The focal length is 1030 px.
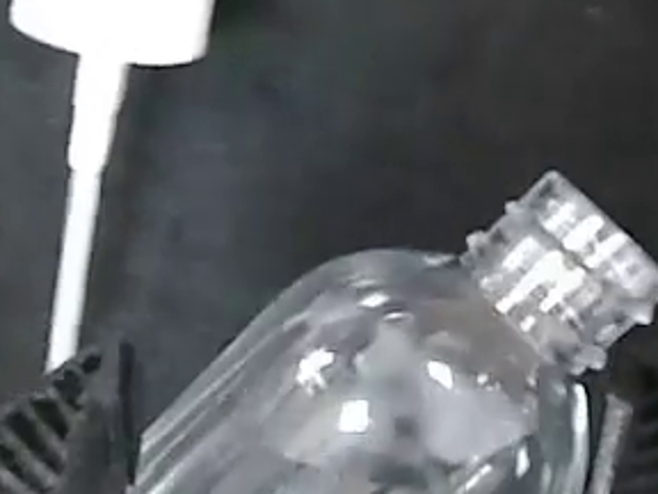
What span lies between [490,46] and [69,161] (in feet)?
0.185

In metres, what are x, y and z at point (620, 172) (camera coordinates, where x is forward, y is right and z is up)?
(0.130, 0.035, 0.009)

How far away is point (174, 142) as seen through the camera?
0.135m

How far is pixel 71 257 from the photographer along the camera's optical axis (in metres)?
0.137

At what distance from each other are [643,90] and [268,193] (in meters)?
0.047

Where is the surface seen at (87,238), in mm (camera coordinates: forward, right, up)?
(137, -32, 1)

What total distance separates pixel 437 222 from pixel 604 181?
2.1 centimetres

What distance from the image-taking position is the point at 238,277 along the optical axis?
139 millimetres

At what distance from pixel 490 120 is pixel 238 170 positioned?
0.032 m

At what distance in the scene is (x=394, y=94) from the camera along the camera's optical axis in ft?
0.429

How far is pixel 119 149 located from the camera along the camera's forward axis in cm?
13.6

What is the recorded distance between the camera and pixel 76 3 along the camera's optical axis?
11.7cm

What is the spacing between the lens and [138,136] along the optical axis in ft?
0.444

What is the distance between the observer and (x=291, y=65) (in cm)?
13.1

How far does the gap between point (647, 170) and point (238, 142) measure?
5.0cm

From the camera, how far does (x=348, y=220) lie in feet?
0.442

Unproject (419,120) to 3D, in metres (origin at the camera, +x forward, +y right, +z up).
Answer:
(0.131, 0.011, 0.016)
